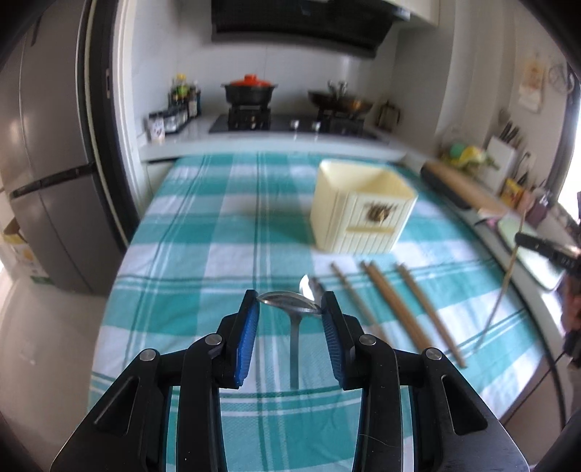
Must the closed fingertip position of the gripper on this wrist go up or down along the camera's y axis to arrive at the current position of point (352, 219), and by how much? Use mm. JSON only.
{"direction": "up", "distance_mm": 69}

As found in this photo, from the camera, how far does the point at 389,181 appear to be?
41.6cm

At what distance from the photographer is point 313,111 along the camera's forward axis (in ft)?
3.833

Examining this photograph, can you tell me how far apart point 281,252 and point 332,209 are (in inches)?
4.54

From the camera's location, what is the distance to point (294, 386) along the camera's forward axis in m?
0.217

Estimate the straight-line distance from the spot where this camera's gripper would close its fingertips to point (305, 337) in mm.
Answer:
173

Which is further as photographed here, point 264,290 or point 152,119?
point 152,119

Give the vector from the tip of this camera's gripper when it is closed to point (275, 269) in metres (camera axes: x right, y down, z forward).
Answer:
(-0.021, 0.012, 0.230)

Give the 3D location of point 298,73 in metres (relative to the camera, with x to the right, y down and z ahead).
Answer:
(0.055, -0.933, 1.004)

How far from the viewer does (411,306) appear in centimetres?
32.2

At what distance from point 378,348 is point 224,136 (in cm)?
79.8

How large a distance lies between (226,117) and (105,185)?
25.96 inches

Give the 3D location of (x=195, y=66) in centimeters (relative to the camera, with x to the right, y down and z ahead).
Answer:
(-50.4, -94.1, 86.7)

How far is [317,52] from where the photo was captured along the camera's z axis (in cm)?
92.0

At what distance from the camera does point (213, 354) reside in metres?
0.067

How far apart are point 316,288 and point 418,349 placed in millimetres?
183

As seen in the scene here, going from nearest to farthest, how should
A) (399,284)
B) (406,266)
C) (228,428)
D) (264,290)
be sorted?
(228,428)
(264,290)
(399,284)
(406,266)

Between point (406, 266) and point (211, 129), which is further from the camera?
point (211, 129)

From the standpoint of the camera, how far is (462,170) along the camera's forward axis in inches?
30.62

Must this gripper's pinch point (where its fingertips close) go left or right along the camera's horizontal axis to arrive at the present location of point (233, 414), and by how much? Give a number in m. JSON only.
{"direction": "left", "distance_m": 0.061}

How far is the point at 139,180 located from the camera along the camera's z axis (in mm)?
654

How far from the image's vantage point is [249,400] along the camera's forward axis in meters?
0.204

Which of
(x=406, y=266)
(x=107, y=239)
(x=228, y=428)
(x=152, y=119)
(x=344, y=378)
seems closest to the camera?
(x=344, y=378)

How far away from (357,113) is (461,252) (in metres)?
0.760

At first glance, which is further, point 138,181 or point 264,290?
point 138,181

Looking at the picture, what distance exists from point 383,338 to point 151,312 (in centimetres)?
33.5

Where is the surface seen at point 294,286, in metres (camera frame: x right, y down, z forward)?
(0.008, 0.070, 0.339)
